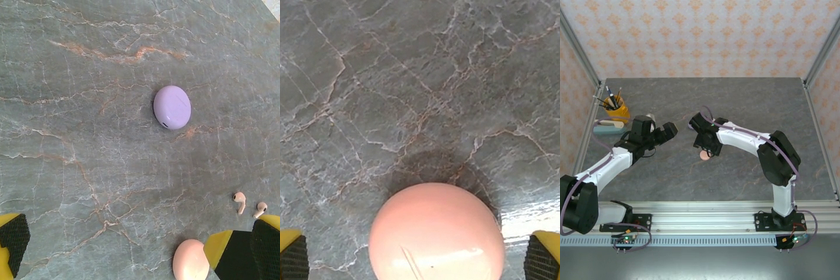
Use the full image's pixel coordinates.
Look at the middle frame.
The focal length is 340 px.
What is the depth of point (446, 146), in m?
0.126
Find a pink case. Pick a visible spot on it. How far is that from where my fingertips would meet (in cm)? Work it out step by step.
Where the fingertips would meet: pixel (416, 246), depth ~ 9.3 cm
Pink case: pixel (437, 246), depth ~ 11.2 cm
Ahead = object depth - fingertip depth = 11.2 - 9.3 = 1.9 cm
Right of the fingertips ~ 0.7 cm
Down from the fingertips ~ 0.7 cm
Straight-line distance = sqrt(ahead**2 + right**2 + down**2) = sqrt(1.9**2 + 0.7**2 + 0.7**2) = 2.1 cm
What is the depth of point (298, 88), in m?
0.133
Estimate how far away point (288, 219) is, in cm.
14.8
